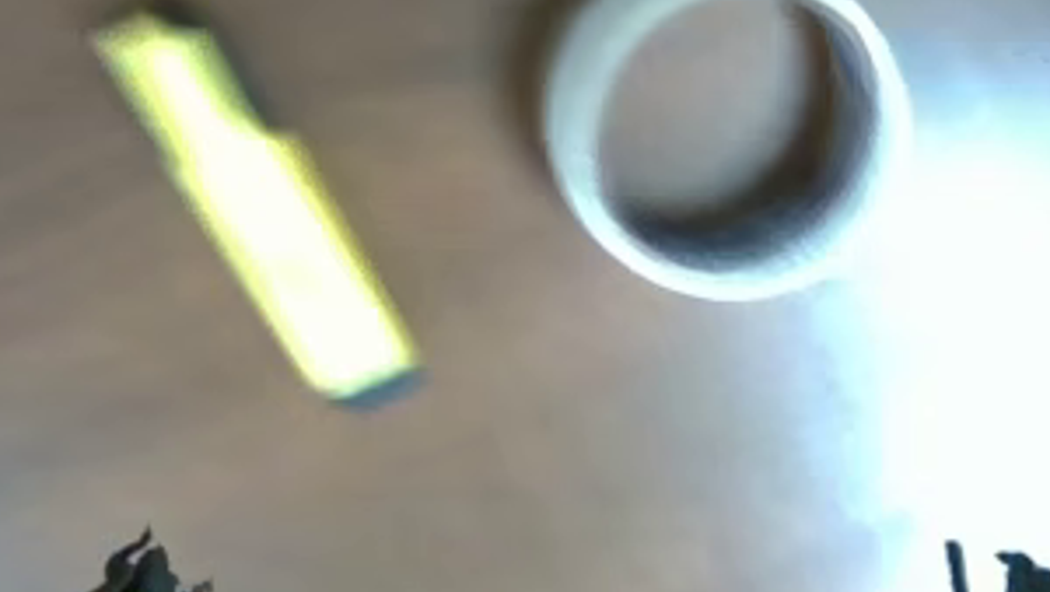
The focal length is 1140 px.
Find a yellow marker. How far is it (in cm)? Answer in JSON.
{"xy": [246, 180], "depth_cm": 29.2}
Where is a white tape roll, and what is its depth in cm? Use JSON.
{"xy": [761, 257], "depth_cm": 31.6}
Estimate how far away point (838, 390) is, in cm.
35.5
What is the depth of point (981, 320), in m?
0.35
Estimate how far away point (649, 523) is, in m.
0.36
